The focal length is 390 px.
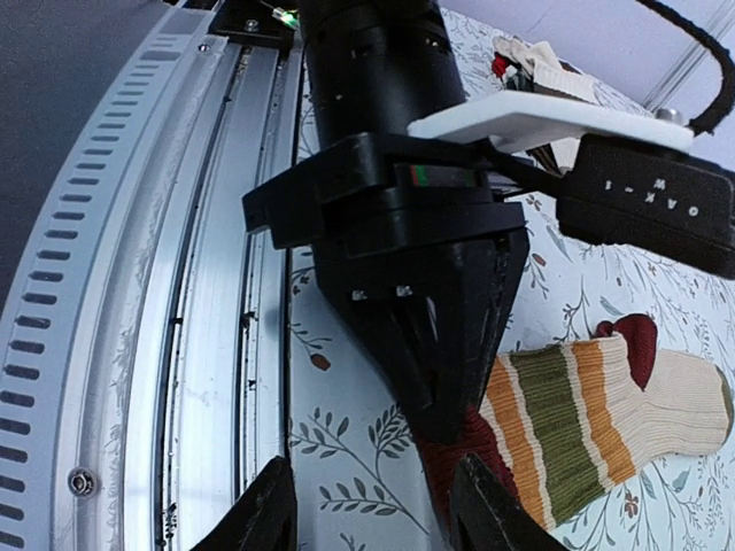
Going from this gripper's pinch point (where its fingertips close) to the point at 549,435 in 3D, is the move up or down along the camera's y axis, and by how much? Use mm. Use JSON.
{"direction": "down", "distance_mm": 23}

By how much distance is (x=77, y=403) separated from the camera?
0.113 meters

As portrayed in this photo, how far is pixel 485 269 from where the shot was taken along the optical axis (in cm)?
11.1

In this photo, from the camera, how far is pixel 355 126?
115 mm

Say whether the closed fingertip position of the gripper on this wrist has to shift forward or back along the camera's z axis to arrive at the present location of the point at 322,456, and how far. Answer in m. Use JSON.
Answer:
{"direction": "forward", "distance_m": 0.044}

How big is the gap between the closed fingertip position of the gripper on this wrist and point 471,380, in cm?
4.8

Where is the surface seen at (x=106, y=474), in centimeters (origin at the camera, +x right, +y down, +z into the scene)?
(-9.4, 7.2, 10.5)

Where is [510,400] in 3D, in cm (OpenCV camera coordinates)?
(6.3, 5.7, 16.1)

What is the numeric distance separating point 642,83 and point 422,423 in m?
0.856

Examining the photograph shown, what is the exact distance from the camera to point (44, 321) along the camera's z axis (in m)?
0.121

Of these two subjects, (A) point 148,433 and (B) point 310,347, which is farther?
(B) point 310,347

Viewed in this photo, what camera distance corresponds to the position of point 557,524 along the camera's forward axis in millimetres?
138

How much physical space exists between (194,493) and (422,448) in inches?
3.48

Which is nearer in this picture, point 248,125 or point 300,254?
point 300,254

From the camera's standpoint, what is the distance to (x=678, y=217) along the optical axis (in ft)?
0.207

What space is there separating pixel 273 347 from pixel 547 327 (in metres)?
0.150

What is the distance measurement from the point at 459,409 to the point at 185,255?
130mm

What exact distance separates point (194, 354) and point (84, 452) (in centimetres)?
6.0

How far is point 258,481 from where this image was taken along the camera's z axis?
77 millimetres

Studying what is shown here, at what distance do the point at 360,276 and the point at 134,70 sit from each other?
0.224 meters

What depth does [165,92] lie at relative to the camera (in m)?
0.207

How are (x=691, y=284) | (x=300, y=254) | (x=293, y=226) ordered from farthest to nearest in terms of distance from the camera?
(x=691, y=284), (x=300, y=254), (x=293, y=226)

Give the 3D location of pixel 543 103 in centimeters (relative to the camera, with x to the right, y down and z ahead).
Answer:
(4.0, -3.9, 7.8)

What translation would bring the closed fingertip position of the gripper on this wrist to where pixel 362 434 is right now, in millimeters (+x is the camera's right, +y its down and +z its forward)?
(-4, 12, 53)

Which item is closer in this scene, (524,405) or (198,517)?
(198,517)

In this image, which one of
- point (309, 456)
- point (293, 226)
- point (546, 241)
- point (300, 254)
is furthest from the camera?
point (546, 241)

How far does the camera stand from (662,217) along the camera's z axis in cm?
6.6
